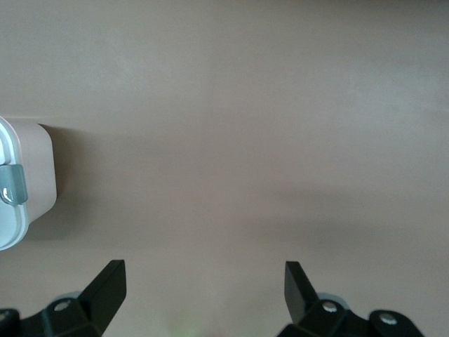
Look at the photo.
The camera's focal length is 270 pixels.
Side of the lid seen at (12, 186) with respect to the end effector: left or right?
Left
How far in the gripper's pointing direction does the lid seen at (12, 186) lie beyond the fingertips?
26.9 centimetres
